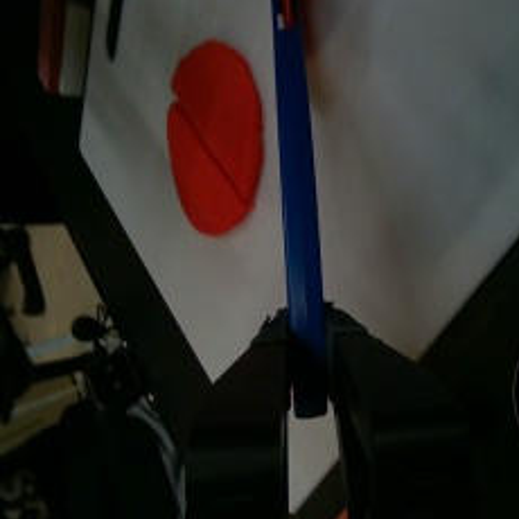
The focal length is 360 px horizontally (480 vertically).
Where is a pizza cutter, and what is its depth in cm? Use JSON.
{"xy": [296, 199], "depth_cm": 12.7}
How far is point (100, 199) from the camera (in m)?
0.40
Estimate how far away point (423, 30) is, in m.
0.17
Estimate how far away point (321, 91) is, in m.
0.21
